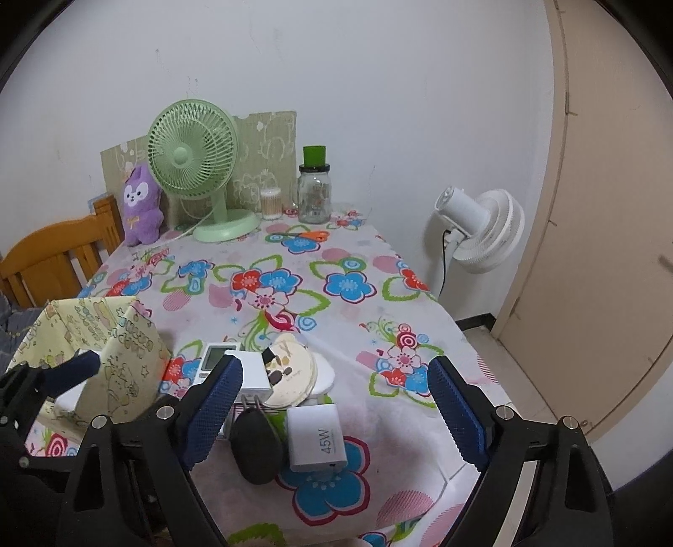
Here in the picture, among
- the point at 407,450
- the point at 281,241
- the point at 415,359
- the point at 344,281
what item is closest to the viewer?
the point at 407,450

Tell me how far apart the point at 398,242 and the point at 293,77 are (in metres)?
0.621

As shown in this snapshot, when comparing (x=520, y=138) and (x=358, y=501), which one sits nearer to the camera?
(x=358, y=501)

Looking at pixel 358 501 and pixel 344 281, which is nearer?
pixel 358 501

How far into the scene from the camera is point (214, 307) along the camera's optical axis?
0.352m

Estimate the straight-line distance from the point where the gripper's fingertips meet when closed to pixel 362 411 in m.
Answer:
0.135

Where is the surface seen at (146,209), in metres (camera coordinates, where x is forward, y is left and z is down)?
(0.508, 0.477, -0.199)

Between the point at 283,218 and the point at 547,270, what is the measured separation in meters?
1.112

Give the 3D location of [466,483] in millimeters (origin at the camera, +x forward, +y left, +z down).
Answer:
(160, -118, 174)

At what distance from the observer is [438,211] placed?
68.8 cm

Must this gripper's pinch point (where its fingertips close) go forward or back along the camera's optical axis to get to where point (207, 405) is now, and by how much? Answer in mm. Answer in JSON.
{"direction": "back", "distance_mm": 55}

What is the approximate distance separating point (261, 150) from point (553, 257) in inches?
47.03

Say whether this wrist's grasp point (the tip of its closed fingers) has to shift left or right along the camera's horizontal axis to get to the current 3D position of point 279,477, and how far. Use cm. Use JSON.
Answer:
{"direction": "left", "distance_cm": 4.8}

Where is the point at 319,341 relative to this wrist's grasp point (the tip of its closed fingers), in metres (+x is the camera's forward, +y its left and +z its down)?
(0.179, 0.019, 0.027)

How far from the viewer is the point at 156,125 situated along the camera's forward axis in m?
0.344

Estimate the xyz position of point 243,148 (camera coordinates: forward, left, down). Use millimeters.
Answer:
(585, 241, -369)

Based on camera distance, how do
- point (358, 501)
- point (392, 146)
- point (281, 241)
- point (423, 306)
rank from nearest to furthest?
point (358, 501)
point (423, 306)
point (281, 241)
point (392, 146)

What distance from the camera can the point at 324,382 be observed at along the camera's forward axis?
9.42 inches

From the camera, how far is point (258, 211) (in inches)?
27.15

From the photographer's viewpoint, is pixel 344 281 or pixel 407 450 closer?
pixel 407 450

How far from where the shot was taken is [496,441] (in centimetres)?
5.8

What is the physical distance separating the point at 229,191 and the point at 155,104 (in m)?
0.354

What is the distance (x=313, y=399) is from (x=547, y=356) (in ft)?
4.069

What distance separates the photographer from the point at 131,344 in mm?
198

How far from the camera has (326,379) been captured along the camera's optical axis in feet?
0.796

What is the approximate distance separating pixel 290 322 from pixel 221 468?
0.662 ft

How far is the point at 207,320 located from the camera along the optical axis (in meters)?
0.331
